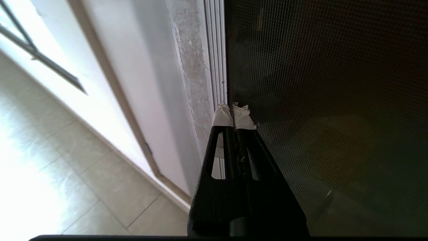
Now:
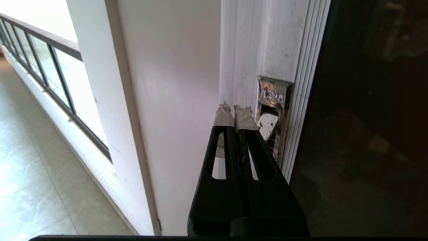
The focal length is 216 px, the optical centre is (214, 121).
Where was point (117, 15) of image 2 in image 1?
out of view
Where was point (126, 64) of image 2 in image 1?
out of view
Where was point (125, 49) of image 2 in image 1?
out of view
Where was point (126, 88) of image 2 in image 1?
out of view
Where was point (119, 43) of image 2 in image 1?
out of view
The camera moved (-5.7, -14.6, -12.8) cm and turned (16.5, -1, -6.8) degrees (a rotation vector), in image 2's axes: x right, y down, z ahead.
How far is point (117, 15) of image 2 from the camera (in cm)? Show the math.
Same point in image 1: out of view, so can't triangulate
Estimated depth ≈ 81.0 cm
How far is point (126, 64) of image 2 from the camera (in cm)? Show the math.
Same point in image 1: out of view, so can't triangulate
Estimated depth ≈ 88.7 cm
